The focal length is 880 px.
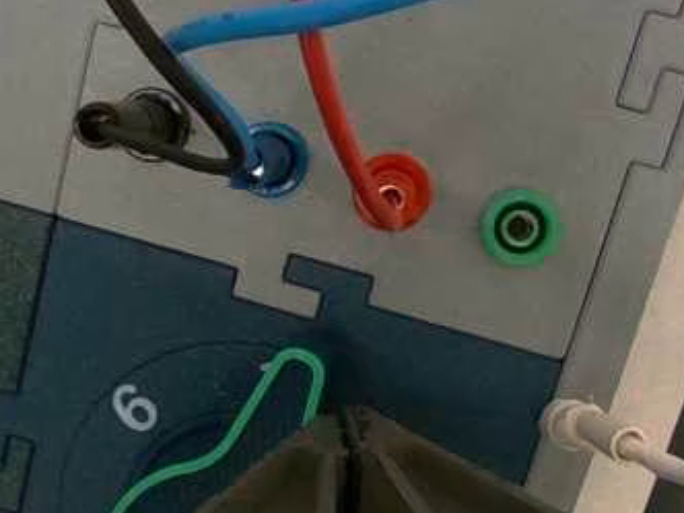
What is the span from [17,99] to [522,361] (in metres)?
0.106

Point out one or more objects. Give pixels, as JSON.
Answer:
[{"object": "knob", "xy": [275, 421]}, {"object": "loose white plug", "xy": [590, 431]}]

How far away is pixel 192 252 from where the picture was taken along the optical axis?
0.164 m

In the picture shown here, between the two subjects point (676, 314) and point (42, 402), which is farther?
point (676, 314)

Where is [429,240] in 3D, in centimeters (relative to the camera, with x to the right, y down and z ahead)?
(1.6, -0.3, 16.0)

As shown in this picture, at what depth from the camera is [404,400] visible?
164 mm

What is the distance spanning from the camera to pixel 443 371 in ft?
0.535

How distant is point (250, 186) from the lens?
0.521 feet

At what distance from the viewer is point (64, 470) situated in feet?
0.561

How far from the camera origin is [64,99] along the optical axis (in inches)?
6.41

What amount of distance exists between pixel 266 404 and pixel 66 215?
0.053 m

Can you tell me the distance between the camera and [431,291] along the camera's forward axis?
0.161m

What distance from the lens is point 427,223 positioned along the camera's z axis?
160 millimetres

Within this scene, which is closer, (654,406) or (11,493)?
(11,493)

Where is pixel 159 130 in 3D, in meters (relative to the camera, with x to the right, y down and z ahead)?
(-0.033, -0.022, 0.155)
